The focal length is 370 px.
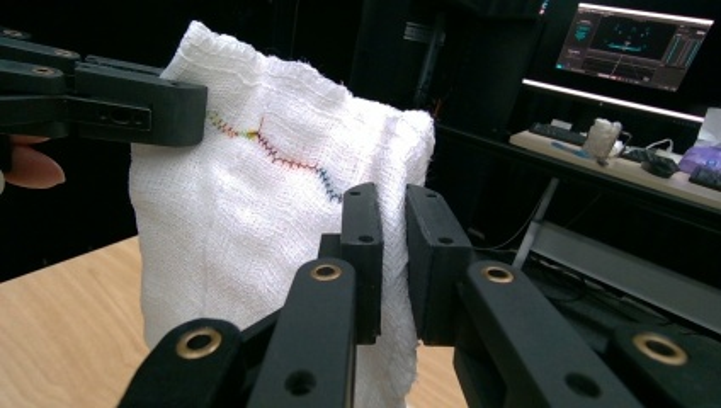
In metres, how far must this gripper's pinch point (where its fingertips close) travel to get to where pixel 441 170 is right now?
1.826

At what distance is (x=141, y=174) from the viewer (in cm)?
14.7

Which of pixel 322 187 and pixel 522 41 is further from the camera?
pixel 522 41

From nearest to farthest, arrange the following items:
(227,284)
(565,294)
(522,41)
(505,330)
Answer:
(505,330) → (227,284) → (522,41) → (565,294)

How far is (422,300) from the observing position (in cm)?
7.9

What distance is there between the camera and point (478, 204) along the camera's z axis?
152.0 centimetres

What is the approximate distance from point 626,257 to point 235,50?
163.9cm

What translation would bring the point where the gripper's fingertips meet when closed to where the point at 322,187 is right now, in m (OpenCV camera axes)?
(-0.021, -0.012, 0.008)

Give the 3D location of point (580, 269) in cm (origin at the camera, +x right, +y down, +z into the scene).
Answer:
(88.3, 26.4, 147.0)

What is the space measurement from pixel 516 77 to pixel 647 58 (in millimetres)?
400

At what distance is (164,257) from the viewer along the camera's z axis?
14.9cm

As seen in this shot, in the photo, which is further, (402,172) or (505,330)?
(402,172)

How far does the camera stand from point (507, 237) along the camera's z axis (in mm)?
1875

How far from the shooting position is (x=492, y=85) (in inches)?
58.86

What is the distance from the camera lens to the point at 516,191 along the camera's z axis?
1818 mm

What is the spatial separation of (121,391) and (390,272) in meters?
0.371

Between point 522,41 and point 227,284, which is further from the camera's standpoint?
point 522,41

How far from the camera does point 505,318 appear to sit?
2.27 inches

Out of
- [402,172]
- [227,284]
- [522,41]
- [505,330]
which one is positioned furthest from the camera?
[522,41]

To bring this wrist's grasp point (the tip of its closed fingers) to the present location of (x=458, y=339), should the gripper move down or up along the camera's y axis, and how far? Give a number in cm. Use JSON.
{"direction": "down", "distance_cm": 2.2}

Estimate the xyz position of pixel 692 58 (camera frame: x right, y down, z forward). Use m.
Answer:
(1.045, -0.455, 1.154)

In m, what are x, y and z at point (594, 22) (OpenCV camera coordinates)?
(0.802, -0.618, 1.254)

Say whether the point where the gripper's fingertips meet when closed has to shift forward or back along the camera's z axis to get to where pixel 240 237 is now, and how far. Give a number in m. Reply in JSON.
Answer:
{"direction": "forward", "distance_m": 0.020}

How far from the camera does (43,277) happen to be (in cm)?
44.4

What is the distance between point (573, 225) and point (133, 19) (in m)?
1.842

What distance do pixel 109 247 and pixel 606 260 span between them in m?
1.590

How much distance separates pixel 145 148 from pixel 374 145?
0.095 meters
